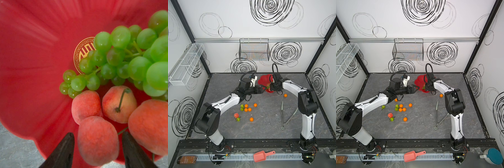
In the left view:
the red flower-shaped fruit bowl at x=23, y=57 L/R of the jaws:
Left
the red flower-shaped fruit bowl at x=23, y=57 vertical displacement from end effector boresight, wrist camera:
Up by 5.7 centimetres
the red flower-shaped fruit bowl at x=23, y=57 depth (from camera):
13.7 centimetres
